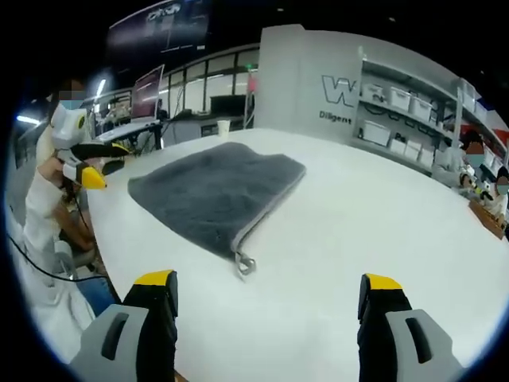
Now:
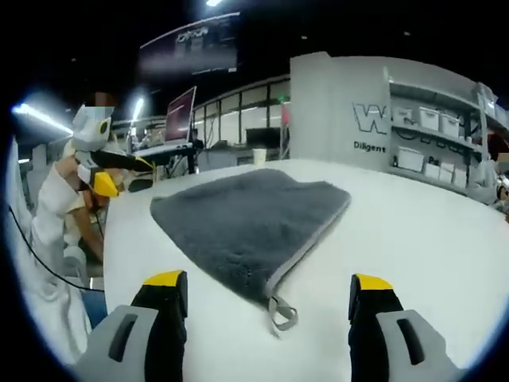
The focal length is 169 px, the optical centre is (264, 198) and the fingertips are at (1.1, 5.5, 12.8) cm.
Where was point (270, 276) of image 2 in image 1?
[234, 236]
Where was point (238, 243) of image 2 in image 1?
[209, 213]
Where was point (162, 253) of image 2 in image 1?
[145, 229]
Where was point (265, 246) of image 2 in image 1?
[230, 214]
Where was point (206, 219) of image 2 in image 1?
[180, 194]
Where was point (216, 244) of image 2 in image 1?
[191, 215]
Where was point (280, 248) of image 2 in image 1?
[242, 215]
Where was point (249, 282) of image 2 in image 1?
[219, 242]
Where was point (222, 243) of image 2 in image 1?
[195, 213]
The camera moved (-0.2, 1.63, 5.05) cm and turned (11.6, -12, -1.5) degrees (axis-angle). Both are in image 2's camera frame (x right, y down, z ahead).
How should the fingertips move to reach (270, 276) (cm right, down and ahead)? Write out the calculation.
Match in image 1: (234, 236)
Lens distortion: small
Without the rotation = (234, 236) rotated by (-11.6, 12, 1.5) degrees = (268, 273)
Shift in y = 273 - 276 = -3 px, too small to triangulate
Estimated depth ≈ 13.6 cm
Right of the camera ≈ 0.5 cm
Down from the camera ≈ 6.9 cm
Offset = (right, down, depth) - fingertips = (0.5, 6.9, 13.6) - (1.1, 5.5, 12.8) = (-0.6, 1.4, 0.8) cm
Is that point where the fingertips would close? maybe
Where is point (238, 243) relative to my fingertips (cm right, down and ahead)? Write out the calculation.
Match in image 1: (209, 213)
Lens distortion: small
Without the rotation = (209, 213) rotated by (-11.6, 12, 1.5) degrees = (244, 246)
Shift in x = 244 - 238 = 6 px, too small to triangulate
Estimated depth ≈ 19.5 cm
Right of the camera ≈ -3.1 cm
Down from the camera ≈ 5.5 cm
Offset = (right, down, depth) - fingertips = (-3.1, 5.5, 19.5) - (1.1, 5.5, 12.8) = (-4.2, 0.0, 6.7) cm
Is that point where the fingertips would close? no
